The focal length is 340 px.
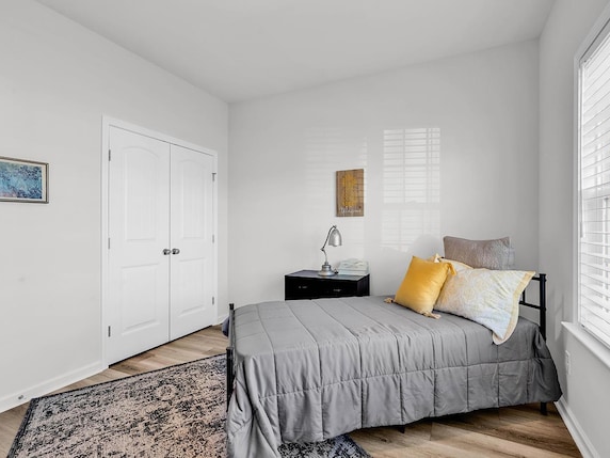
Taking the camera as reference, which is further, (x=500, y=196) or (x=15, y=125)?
(x=500, y=196)

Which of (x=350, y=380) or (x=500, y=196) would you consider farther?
(x=500, y=196)

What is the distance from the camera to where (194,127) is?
147 inches

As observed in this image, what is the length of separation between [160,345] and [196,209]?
4.73 feet

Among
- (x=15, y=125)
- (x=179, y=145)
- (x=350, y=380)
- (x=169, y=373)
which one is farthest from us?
(x=179, y=145)

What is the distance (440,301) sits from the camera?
224 cm

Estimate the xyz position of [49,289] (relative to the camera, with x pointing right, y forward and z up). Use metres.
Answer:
(-1.85, 2.46, -0.44)

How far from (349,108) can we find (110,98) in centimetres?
221

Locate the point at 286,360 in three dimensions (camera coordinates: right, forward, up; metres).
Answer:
(-0.09, 1.64, -0.64)

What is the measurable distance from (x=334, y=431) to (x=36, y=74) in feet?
9.82

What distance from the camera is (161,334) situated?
3362 millimetres

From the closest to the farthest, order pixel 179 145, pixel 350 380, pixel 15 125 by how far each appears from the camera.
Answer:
pixel 350 380 < pixel 15 125 < pixel 179 145

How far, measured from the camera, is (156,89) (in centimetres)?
328

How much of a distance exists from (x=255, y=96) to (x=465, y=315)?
3.24 m

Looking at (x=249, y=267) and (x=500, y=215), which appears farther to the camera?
(x=249, y=267)

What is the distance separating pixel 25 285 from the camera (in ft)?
7.61

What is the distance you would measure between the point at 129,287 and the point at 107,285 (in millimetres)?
224

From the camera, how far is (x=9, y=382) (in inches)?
88.1

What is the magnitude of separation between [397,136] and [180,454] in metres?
2.99

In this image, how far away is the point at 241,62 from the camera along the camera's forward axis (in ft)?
10.5

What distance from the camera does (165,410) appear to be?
2160 mm

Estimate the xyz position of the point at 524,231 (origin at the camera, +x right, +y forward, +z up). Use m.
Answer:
(1.82, 2.76, -0.02)

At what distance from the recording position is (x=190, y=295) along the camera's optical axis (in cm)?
370
